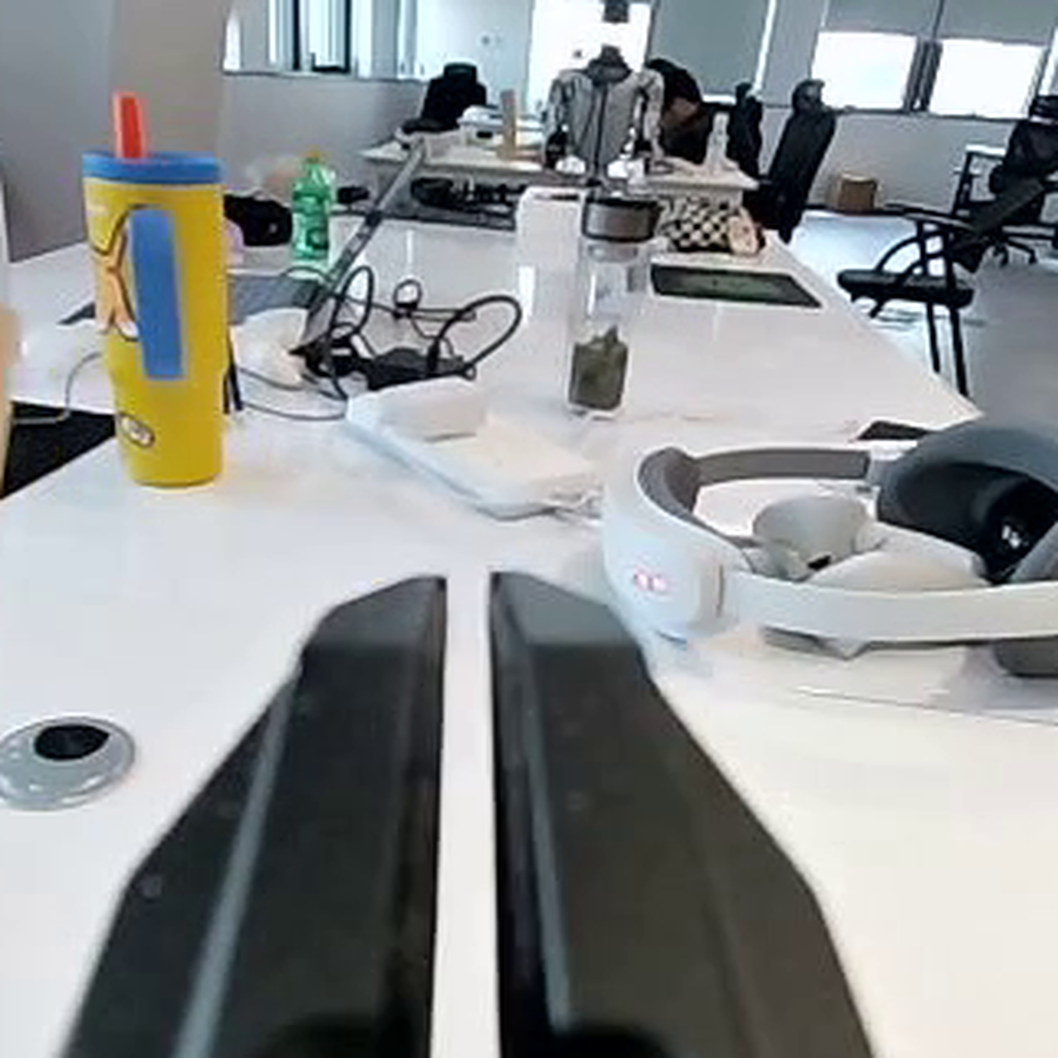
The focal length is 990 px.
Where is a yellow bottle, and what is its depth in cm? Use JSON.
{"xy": [156, 228], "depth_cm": 59.4}
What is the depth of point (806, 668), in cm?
51.1
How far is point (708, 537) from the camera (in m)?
0.480
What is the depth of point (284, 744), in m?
0.071
